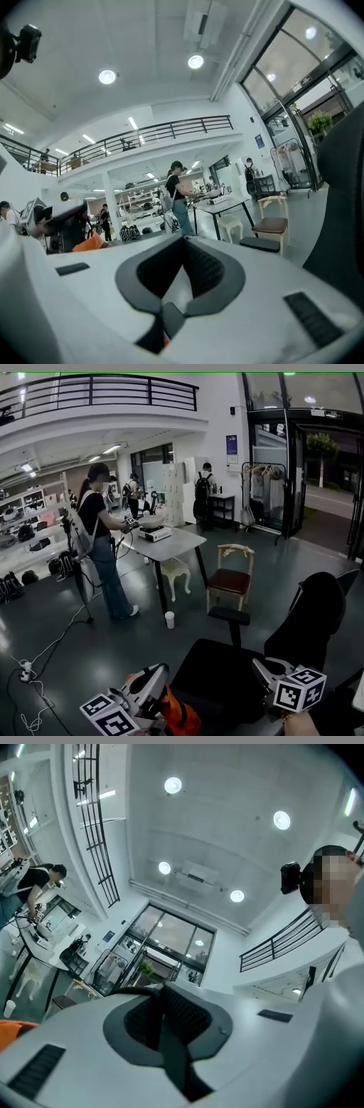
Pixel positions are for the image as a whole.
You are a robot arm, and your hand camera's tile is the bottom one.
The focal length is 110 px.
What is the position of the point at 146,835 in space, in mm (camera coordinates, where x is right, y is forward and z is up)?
(-1394, 3638, 3963)

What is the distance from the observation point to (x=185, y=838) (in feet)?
11.312

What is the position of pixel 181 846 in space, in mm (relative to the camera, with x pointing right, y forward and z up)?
(71, 3736, 3178)

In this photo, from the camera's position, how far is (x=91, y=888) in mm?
2471

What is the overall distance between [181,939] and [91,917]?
12.697ft

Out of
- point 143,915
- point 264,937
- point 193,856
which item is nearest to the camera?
point 264,937

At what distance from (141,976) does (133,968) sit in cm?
48.3

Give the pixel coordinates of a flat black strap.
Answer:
(180, 1065)

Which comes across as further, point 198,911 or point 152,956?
point 198,911

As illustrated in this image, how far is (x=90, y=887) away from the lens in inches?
95.77

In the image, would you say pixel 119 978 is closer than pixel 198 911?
Yes

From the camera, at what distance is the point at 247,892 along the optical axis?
13.445ft

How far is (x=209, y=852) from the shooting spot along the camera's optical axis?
360.8 centimetres

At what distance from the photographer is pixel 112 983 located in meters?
2.716

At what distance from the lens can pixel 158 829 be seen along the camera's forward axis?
3345mm

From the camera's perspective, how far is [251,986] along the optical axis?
129.80 inches

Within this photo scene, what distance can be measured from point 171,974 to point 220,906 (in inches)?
145.27

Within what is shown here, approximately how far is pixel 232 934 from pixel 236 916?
98.2 cm
